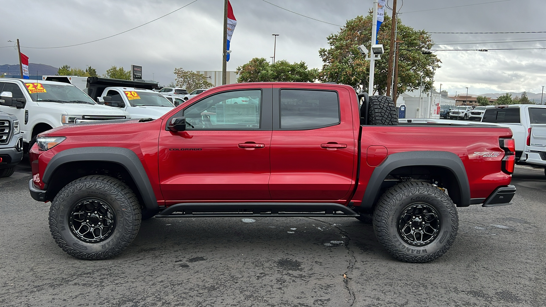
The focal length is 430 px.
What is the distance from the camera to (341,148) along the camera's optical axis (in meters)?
4.27

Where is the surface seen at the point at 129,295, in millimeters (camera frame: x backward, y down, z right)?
(-3527, 1171, -1183)

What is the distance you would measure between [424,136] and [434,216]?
818 mm

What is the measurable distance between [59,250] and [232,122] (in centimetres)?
234

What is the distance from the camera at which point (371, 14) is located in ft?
131

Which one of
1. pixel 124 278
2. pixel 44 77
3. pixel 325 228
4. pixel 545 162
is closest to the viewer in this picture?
pixel 124 278

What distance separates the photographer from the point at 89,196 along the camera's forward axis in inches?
166

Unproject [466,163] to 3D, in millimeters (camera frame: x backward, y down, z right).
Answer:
(-4324, 102, 1958)

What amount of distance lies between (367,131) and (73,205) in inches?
119

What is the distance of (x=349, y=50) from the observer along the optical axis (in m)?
38.6

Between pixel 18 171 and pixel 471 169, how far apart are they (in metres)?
9.66

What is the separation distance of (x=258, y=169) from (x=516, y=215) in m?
4.62

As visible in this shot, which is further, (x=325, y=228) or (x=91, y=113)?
(x=91, y=113)

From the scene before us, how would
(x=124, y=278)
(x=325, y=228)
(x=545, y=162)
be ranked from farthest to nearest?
1. (x=545, y=162)
2. (x=325, y=228)
3. (x=124, y=278)

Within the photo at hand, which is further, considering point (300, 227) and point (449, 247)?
point (300, 227)

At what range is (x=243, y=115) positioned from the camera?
175 inches

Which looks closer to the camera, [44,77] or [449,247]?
[449,247]

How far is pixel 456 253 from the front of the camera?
473 cm

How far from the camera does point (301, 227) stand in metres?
5.73

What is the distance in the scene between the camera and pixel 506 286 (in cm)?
383

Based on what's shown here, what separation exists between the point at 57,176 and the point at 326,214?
2.84 m

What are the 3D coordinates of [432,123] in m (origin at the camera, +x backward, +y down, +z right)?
(-5.46, -0.39, 2.04)

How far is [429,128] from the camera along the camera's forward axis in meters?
4.37
